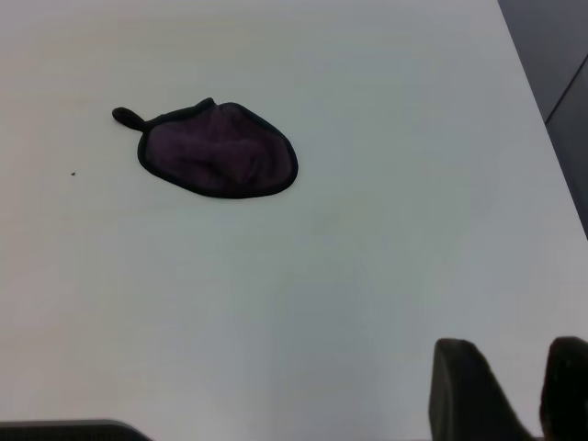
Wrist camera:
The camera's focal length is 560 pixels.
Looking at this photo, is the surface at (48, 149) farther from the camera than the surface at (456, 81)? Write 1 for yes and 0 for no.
0
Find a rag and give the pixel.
(219, 150)
